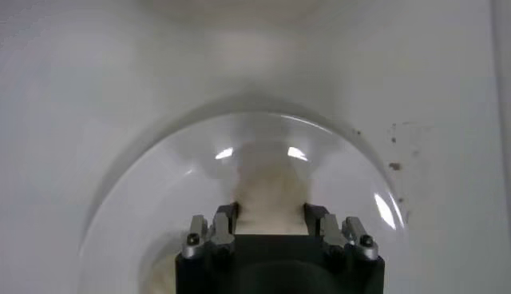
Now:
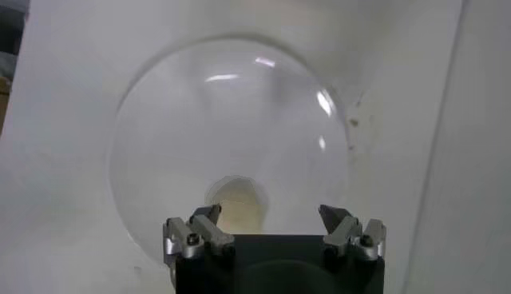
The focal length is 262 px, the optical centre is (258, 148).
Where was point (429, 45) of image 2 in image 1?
[459, 37]
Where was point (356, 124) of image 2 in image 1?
[397, 167]
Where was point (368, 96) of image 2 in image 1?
[402, 126]
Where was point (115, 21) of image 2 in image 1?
[50, 136]
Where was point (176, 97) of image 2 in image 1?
[155, 213]
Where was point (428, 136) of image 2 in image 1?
[492, 152]
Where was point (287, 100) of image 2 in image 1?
[302, 169]
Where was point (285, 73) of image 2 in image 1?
[289, 137]
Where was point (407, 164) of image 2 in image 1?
[477, 196]
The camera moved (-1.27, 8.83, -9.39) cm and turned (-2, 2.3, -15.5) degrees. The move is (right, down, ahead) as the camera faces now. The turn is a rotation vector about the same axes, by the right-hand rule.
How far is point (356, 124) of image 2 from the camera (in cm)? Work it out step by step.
Same point in image 1: (397, 167)
Lens distortion: small
Without the rotation = (397, 167) rotated by (2, -2.3, 15.5) degrees = (375, 192)
Disparity in y = 192 - 124 = 68 px
Pixels from centre = 192 - 148 = 44 px
Depth = (focal length * move down - pixels from centre * move ahead) / disparity = (262 * 8.83 - 44 * (-9.39)) / 68 = (2313.46 - (-413.16)) / 68 = 2726.62 / 68 = 40.1 cm
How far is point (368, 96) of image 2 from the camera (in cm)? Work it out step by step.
Same point in image 1: (402, 126)
Lens distortion: small
Without the rotation = (402, 126) rotated by (2, -2.3, 15.5) degrees = (391, 155)
Disparity in y = 155 - 96 = 59 px
Pixels from centre = 155 - 148 = 7 px
Depth = (focal length * move down - pixels from centre * move ahead) / disparity = (262 * 8.83 - 7 * (-9.39)) / 59 = (2313.46 - (-65.73)) / 59 = 2379.19 / 59 = 40.3 cm
